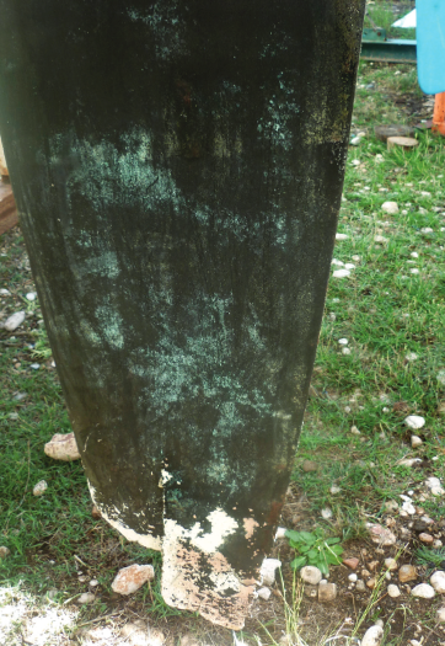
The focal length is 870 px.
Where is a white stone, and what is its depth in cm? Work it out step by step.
Pixel: (133, 578)
Edges: (112, 588), (153, 567)
Size in the image = √((153 - 112)² + (588 - 567)²) = 46 px
Real size ≈ 6.3 cm
Distance from the camera = focal length × real size / size in the image = 870 × 6.3 / 46 = 119.2 cm
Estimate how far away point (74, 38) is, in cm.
87.2
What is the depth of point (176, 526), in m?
1.109
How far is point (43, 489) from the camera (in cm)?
133.3
